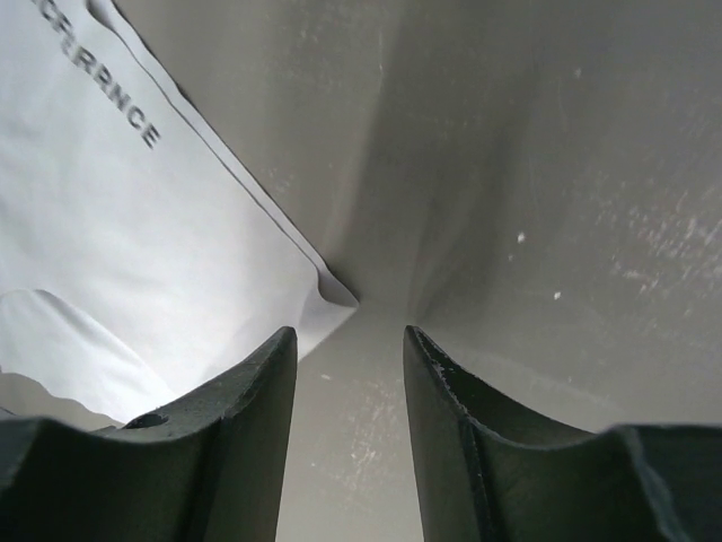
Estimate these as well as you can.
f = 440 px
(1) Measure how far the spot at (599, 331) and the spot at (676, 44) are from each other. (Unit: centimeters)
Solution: 7.8 centimeters
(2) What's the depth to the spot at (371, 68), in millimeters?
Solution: 127 millimeters
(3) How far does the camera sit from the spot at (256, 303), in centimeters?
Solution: 17.5 centimeters
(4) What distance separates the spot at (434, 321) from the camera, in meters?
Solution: 0.152 meters
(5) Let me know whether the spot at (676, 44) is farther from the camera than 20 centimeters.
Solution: no
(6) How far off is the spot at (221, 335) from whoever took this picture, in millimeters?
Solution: 188 millimeters
